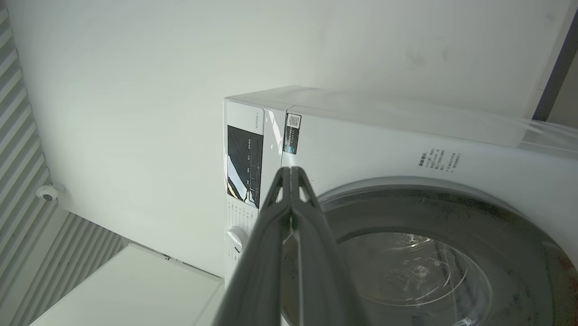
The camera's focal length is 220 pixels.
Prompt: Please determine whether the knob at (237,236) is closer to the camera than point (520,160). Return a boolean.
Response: False

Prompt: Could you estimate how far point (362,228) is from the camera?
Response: 14.4 inches.

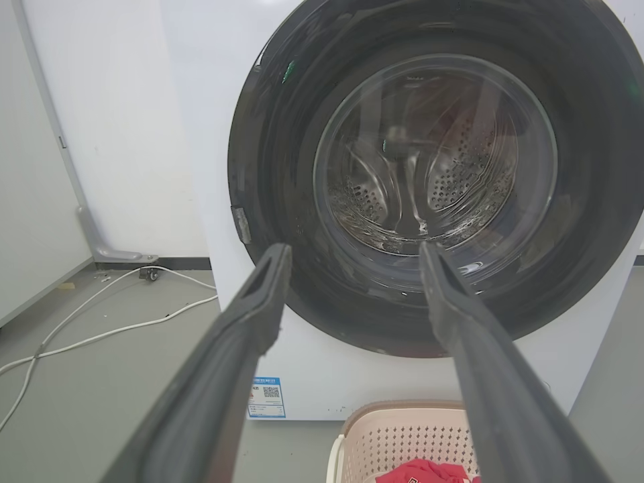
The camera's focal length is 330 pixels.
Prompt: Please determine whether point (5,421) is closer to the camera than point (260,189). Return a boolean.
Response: False

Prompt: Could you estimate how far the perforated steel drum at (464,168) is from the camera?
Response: 17.0 inches.

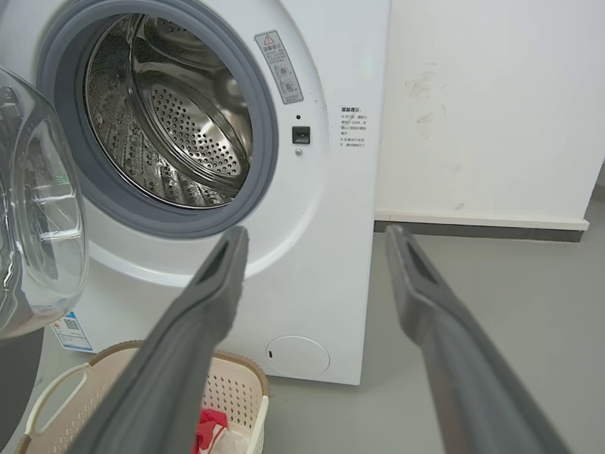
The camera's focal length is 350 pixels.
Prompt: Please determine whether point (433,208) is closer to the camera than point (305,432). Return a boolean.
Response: False

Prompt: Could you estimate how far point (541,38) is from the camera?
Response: 32.5 inches.

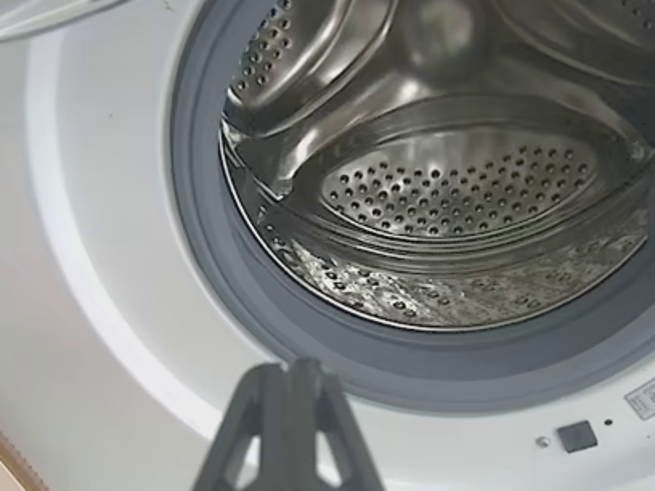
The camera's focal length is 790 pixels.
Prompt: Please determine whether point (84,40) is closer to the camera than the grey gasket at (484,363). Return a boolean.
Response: True

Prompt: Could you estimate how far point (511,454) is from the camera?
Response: 21.7 inches.

